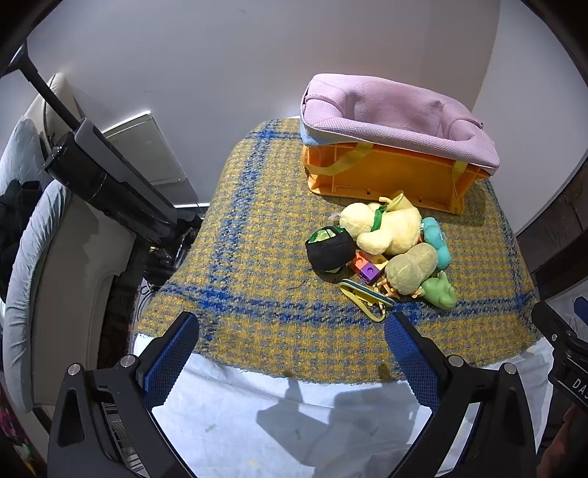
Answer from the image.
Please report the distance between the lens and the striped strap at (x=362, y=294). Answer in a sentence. The depth of the striped strap at (x=362, y=294) is 27.5 cm.
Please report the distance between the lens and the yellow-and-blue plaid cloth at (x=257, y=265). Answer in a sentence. The depth of the yellow-and-blue plaid cloth at (x=257, y=265) is 32.4 cm.
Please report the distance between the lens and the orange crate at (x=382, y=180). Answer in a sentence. The depth of the orange crate at (x=382, y=180) is 31.2 cm.
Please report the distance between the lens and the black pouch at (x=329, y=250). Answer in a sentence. The depth of the black pouch at (x=329, y=250) is 27.6 cm.
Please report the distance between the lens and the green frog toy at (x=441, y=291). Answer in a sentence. The depth of the green frog toy at (x=441, y=291) is 24.8 cm.
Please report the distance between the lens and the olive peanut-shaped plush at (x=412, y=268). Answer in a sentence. The depth of the olive peanut-shaped plush at (x=412, y=268) is 24.7 cm.
